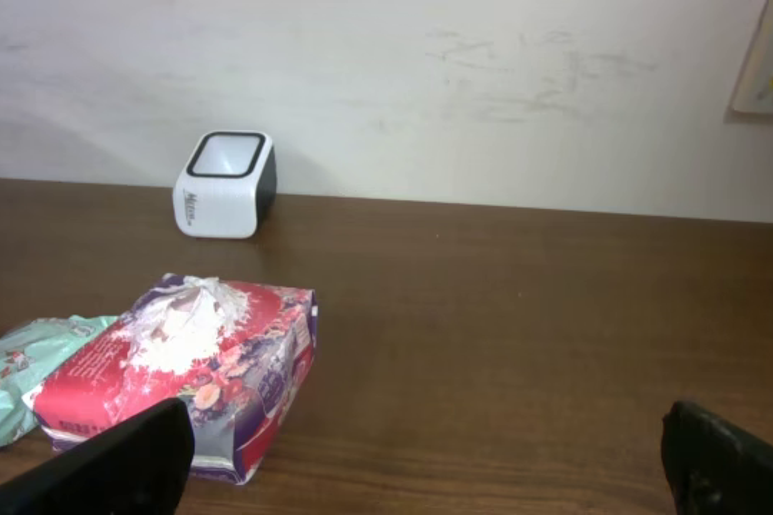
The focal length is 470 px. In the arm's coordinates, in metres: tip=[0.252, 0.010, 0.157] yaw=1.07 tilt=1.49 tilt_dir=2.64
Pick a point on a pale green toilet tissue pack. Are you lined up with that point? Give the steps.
Pale green toilet tissue pack: at (13, 364)
Spot straight below the gripper: below the image
Offset right in the image ≈ -0.254 m
Offset up in the image ≈ 0.151 m
Image right, in the arm's axes = (cos(yaw), sin(yaw)) = (cos(1.07), sin(1.07)) = (0.480, 0.877)
Image up, in the arm's axes = (-sin(yaw), cos(yaw)) = (-0.877, 0.480)
Move = offset right × image right + offset up × image up = -0.254 × (0.480, 0.877) + 0.151 × (-0.877, 0.480) = (-0.254, -0.150) m
Target = tip + move = (0.252, 0.010) + (-0.254, -0.150) = (-0.002, -0.140) m
Distance to move = √((-0.254)² + (-0.150)²) = 0.295 m
Lined up (within 0.02 m)? 0.295 ≥ 0.02, so no
